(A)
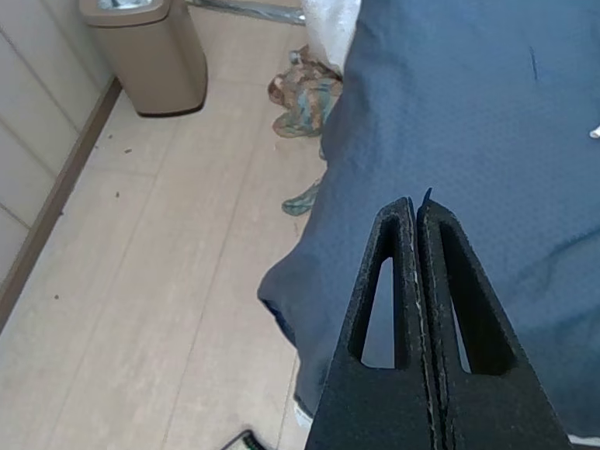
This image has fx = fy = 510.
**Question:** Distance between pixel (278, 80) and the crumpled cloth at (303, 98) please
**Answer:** Around 87 mm.

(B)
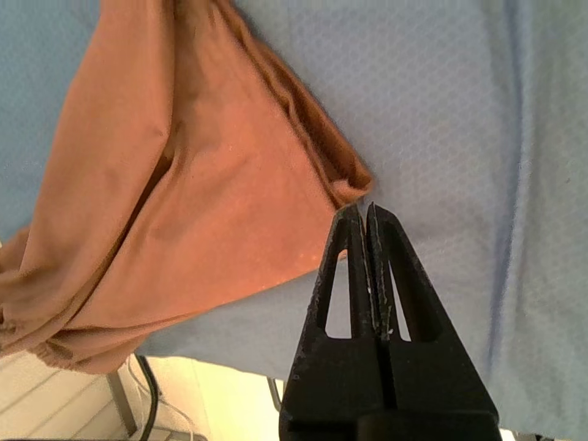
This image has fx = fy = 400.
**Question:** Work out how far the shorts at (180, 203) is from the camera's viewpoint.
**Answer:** That's 335 mm.

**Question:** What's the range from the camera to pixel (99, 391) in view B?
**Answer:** 1607 mm from the camera.

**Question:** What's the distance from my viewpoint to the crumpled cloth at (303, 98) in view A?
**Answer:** 1223 mm from the camera.

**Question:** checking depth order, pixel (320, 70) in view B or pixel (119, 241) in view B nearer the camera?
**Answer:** pixel (320, 70) in view B

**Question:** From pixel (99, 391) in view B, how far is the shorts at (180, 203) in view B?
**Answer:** Just about 1593 mm.

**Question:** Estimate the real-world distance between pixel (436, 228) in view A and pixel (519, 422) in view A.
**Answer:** Somewhere around 47 mm.

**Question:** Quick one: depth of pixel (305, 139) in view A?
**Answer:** I'd say 1180 mm.

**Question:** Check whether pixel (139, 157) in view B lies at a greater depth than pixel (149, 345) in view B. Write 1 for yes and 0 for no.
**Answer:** 0

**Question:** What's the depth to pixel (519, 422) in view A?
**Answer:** Maybe 69 mm.

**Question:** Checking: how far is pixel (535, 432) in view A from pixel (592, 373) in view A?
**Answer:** It's about 402 mm.

